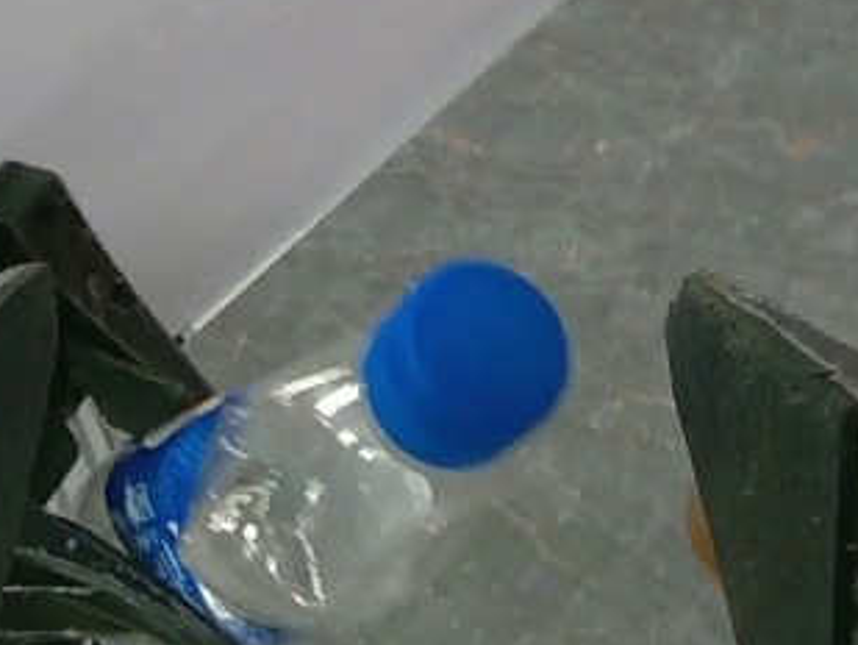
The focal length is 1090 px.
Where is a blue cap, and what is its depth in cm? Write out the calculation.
Location: (470, 362)
Opposite edges: (390, 441), (540, 291)
Size in pixels = √((540 - 390)² + (441 - 291)²) = 212 px
Actual size ≈ 3.4 cm
Distance from the camera = focal length · actual size / size in pixels = 1090 · 3.4 / 212 = 17.5 cm
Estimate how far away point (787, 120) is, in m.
0.63
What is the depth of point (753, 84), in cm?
66.2
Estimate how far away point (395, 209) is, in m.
0.76
